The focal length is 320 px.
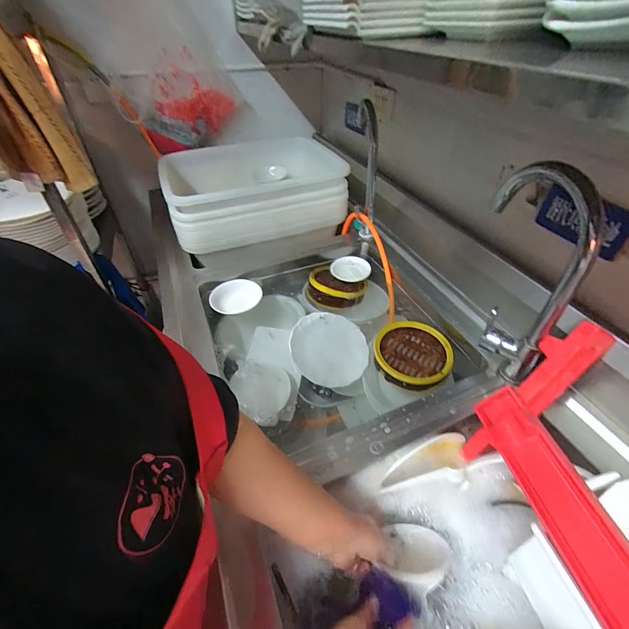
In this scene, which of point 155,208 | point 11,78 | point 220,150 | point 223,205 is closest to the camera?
point 11,78

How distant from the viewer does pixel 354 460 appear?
1.635 ft

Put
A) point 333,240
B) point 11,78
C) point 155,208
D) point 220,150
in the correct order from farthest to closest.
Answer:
point 155,208 > point 220,150 > point 333,240 > point 11,78

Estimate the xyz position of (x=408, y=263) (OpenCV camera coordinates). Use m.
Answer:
(0.257, -0.138, 0.866)

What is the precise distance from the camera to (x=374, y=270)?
0.921 m

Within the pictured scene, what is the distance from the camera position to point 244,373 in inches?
25.39

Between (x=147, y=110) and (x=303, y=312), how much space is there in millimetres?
875

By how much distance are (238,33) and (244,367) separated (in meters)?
1.085

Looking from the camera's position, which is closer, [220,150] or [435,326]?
[435,326]

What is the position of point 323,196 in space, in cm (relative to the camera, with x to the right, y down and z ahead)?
(2.5, -34.8, 93.5)

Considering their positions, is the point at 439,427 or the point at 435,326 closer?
the point at 439,427

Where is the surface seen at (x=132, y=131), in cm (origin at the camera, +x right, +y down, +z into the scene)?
(-59.6, -59.8, 103.9)

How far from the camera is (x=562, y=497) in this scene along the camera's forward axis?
0.413 meters

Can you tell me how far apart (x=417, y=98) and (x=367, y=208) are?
31.5 cm

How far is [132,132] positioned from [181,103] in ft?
0.610

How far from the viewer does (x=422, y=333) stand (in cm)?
74.0

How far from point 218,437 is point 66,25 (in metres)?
1.344

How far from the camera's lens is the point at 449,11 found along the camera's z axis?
410 millimetres

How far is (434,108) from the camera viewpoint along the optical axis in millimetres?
863

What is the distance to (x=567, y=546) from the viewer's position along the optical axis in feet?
1.292

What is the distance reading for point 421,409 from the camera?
0.561 m

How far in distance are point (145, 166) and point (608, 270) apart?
1.317 metres
